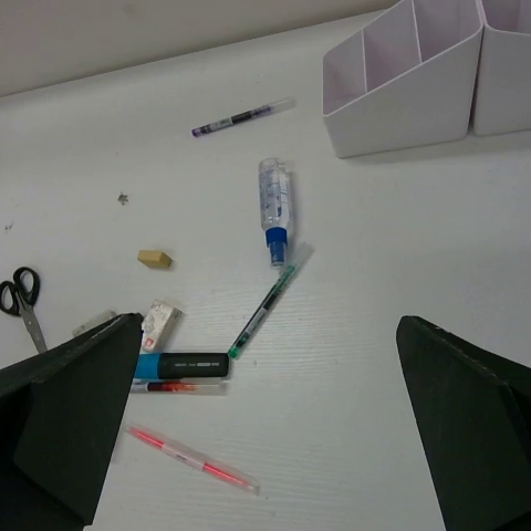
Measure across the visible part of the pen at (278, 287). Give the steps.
Real size ≈ 14.1 cm
Edge pixels: (229, 357), (308, 245)
Apparent size = √((308 − 229)² + (357 − 245)²) = 137 px
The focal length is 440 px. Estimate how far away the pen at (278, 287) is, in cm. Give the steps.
Distance from the camera = focal length × real size ÷ apparent size = 440 × 14.1 ÷ 137 = 45.3 cm
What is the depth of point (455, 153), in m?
0.456
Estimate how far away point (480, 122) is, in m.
0.438
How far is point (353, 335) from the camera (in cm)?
40.9
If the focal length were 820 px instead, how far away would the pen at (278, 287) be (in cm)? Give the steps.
Distance from the camera = focal length × real size ÷ apparent size = 820 × 14.1 ÷ 137 = 84.4 cm
